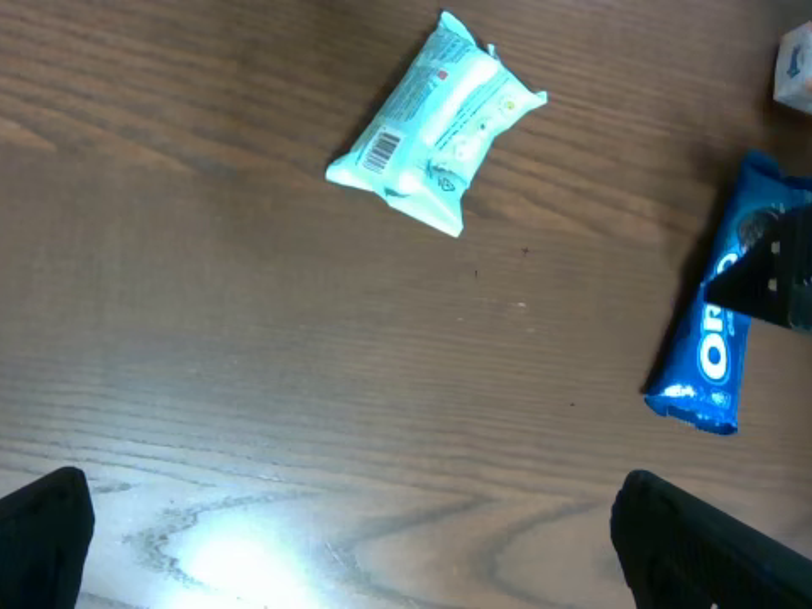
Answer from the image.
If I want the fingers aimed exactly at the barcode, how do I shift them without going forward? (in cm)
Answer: right by 1.8 cm, up by 1.4 cm
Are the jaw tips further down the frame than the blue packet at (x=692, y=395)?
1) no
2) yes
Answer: 2) yes
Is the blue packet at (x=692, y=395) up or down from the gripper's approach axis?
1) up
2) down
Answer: 2) down
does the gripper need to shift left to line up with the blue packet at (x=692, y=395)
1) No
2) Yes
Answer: 1) No
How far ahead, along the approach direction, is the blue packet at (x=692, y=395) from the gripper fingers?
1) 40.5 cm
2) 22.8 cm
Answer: 2) 22.8 cm
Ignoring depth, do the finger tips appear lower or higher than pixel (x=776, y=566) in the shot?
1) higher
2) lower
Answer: 1) higher
